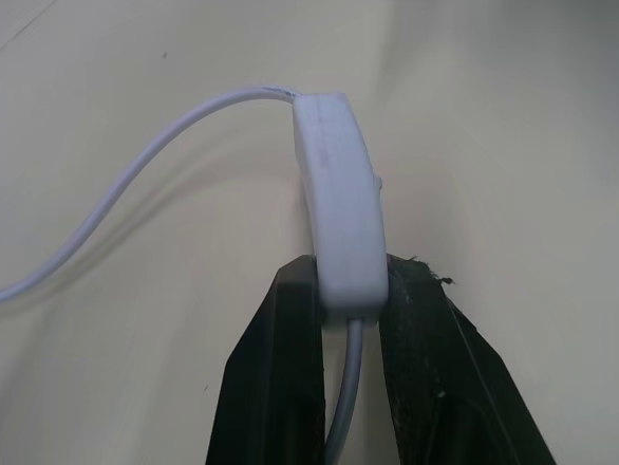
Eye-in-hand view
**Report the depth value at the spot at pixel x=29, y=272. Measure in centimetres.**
14.5 cm.

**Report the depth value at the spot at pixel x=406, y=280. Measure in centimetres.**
7.7 cm.

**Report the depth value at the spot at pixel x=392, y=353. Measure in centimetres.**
8.0 cm.

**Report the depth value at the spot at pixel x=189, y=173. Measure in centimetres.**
15.5 cm.

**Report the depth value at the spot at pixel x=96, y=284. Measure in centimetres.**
13.7 cm.

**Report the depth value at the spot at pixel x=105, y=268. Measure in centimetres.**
14.0 cm.

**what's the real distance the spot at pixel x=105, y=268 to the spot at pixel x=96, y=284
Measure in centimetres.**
0.6 cm.

